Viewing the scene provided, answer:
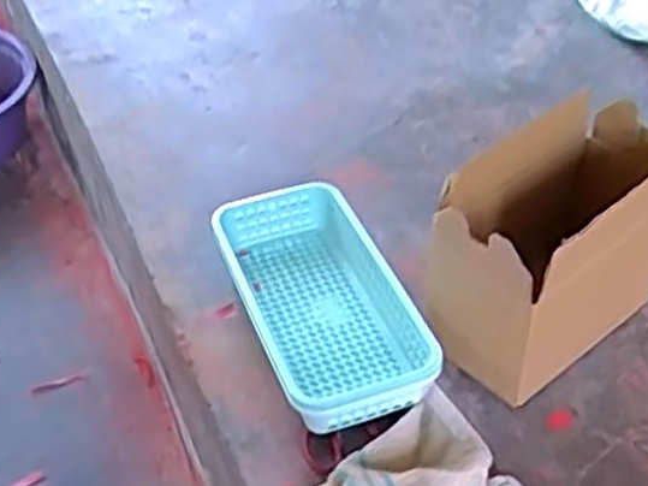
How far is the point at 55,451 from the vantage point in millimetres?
966

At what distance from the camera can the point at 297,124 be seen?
41.07 inches

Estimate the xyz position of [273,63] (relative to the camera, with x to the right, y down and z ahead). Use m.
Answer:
(-0.063, -0.225, 1.149)

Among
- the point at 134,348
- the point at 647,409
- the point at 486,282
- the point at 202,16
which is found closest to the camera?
the point at 486,282

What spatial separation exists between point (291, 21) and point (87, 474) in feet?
2.045

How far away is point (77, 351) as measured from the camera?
41.70 inches

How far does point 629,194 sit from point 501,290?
119 millimetres

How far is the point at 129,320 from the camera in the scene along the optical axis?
111.2 centimetres

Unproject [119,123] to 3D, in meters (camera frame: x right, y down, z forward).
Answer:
(-0.234, -0.137, 1.055)

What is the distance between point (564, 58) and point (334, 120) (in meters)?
0.319

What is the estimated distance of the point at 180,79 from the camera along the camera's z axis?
1.104 meters

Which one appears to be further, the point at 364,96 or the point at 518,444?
the point at 364,96

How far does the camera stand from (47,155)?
1293mm

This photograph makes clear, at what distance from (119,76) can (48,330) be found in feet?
1.048

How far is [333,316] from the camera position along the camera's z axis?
2.718 ft

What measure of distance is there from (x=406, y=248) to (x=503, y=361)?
194 millimetres

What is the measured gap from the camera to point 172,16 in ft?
4.020

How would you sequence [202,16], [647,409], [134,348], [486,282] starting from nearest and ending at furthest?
[486,282] → [647,409] → [134,348] → [202,16]

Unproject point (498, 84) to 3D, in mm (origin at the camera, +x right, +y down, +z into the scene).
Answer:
(208, -189, 1091)

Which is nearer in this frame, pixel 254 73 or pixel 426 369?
pixel 426 369

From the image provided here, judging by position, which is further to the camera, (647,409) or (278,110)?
(278,110)

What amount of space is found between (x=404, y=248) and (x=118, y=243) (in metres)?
0.343

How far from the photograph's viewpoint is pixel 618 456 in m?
0.731
